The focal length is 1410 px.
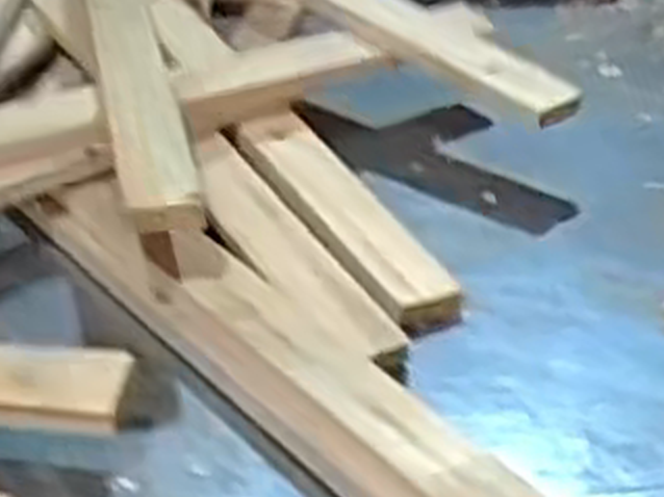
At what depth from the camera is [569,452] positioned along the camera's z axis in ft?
2.165

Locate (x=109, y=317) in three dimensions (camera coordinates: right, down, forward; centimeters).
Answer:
(-12.2, 3.8, 76.8)

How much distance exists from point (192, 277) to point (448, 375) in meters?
0.142

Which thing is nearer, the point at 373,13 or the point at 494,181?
the point at 494,181

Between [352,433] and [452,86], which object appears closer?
[352,433]

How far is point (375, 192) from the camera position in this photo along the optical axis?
87.1 centimetres

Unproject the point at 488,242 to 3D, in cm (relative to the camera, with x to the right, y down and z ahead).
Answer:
(9.1, -0.4, 82.5)

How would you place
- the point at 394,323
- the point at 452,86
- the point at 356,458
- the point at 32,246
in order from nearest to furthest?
the point at 356,458, the point at 394,323, the point at 32,246, the point at 452,86

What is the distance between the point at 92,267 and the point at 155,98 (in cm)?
11.1

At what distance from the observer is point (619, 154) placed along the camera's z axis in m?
0.910

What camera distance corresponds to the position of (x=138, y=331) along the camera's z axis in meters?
0.751

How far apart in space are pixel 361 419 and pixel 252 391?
0.062 meters

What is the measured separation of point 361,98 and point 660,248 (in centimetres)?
22.9

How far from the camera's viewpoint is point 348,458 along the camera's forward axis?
2.041 feet

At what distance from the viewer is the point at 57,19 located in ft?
3.372

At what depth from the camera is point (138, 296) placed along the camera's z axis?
30.08 inches

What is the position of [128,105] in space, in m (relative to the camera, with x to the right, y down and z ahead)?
(-0.116, -0.082, 0.795)

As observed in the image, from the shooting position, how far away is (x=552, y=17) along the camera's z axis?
43.67 inches

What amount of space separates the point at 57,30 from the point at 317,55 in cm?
22.6

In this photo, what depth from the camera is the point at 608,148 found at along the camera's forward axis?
36.16 inches

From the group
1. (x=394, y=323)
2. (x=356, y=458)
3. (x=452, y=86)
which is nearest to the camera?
(x=356, y=458)

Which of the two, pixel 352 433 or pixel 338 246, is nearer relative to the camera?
pixel 352 433

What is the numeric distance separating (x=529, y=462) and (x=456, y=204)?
257mm
